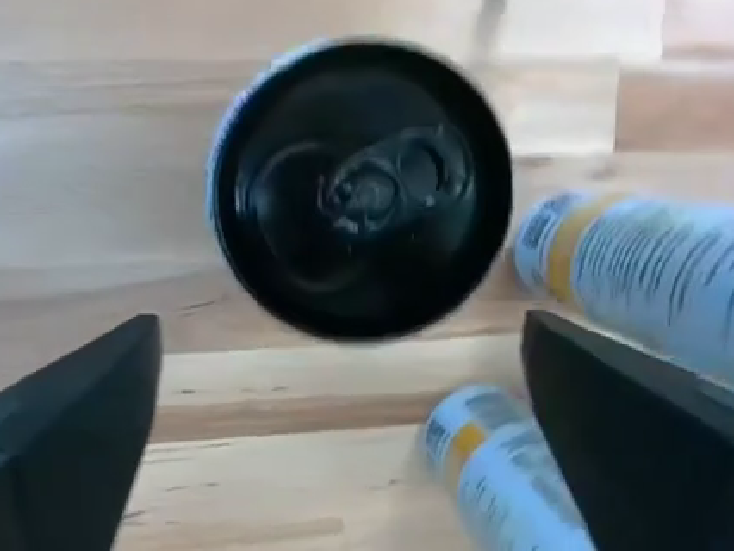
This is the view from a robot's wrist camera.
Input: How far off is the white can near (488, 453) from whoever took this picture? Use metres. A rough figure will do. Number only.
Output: 0.23
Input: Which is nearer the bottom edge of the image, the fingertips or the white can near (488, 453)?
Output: the white can near (488, 453)
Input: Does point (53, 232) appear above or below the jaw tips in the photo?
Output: above
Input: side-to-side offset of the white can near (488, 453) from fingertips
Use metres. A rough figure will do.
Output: right by 0.07
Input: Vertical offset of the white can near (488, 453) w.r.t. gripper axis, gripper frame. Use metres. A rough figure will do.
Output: down by 0.10
